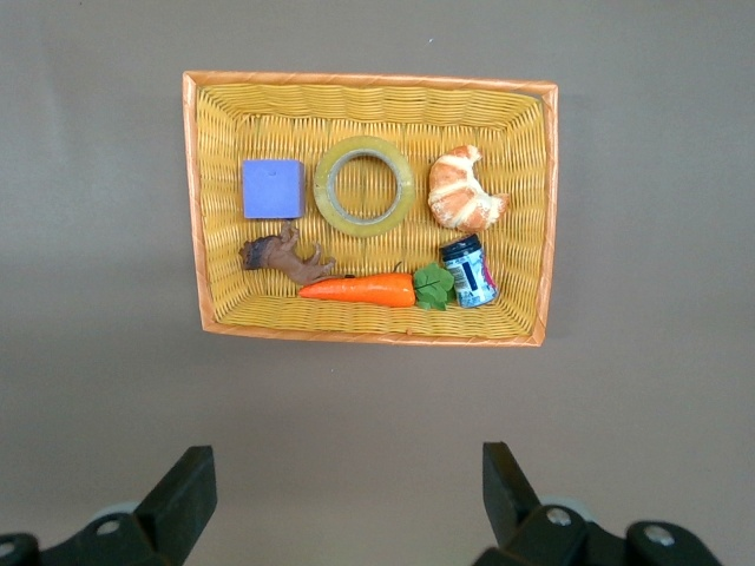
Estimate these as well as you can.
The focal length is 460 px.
TCP advance needed to reach the tape at (x=358, y=146) ... 0.360 m.
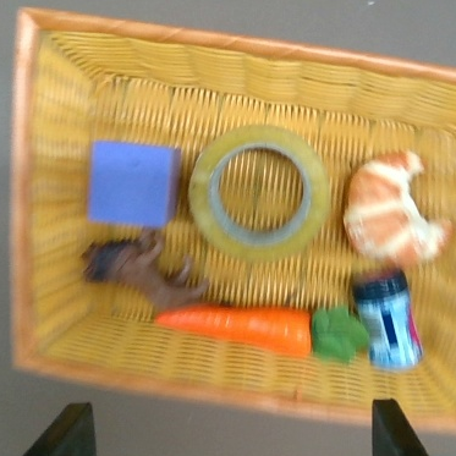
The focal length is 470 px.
TCP advance needed to reach the yellow basket at (x=95, y=77) ... 0.256 m.
